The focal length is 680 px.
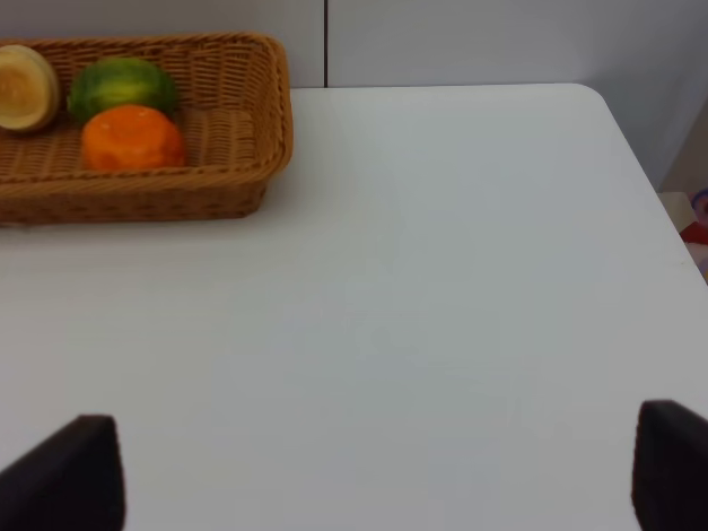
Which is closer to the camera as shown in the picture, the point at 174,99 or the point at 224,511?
the point at 224,511

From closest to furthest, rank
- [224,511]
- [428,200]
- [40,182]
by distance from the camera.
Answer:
[224,511]
[40,182]
[428,200]

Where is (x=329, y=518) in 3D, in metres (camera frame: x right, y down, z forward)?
(-0.014, 0.139, 0.376)

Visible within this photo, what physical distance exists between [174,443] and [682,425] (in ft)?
1.149

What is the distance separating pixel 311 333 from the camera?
1.526 ft

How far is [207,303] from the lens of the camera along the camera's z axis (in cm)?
48.2

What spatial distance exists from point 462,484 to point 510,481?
0.092ft

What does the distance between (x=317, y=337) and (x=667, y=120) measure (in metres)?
0.503

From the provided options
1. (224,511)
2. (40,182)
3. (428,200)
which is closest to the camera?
(224,511)

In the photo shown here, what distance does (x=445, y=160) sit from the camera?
605 mm

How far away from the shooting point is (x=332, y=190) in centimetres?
57.3

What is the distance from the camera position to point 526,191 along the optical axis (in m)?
0.577

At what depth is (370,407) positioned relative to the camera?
1.396ft

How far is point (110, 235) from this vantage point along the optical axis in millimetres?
528

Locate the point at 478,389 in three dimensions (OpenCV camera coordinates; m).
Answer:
(0.080, 0.079, 0.437)

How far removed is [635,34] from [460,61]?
16.9 cm

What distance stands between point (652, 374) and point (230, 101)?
41.9cm

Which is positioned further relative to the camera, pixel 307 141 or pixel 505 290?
pixel 307 141

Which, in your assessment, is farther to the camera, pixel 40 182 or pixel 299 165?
pixel 299 165

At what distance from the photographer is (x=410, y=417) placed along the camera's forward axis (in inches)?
16.58

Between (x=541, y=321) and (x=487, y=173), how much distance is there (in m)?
0.167

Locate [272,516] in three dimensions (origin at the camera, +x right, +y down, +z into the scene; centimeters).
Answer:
(-4.5, 13.8, 37.6)

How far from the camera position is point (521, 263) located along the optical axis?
517 millimetres
